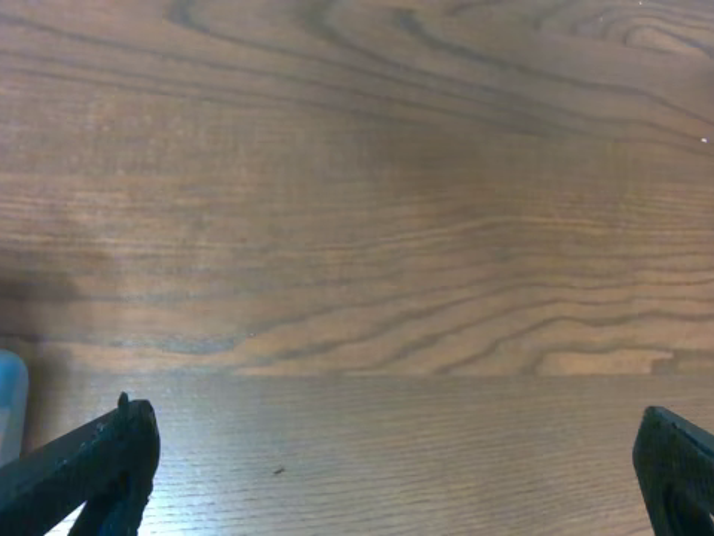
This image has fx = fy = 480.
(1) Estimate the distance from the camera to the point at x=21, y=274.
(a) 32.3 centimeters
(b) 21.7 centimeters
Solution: (a)
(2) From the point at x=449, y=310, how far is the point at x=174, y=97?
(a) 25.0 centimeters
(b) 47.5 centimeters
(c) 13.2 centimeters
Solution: (a)
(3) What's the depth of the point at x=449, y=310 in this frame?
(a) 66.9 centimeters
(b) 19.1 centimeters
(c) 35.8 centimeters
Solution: (c)
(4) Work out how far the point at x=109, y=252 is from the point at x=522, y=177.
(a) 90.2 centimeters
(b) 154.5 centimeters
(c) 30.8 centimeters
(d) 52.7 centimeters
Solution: (c)
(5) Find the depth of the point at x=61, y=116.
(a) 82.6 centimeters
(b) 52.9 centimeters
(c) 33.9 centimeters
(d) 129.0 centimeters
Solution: (c)
